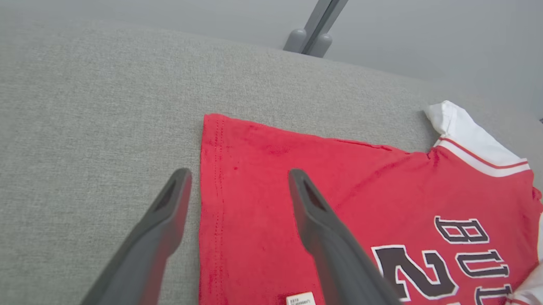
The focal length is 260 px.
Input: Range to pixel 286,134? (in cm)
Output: About 25.0 cm from the camera.
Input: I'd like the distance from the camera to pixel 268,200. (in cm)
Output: Close to 21.1 cm.
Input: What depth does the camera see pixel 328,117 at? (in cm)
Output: Roughly 29.3 cm.
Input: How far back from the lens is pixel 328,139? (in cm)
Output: It's about 26.8 cm away.
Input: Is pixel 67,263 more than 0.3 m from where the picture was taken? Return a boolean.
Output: False
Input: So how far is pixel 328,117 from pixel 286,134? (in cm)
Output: Just about 6.8 cm.
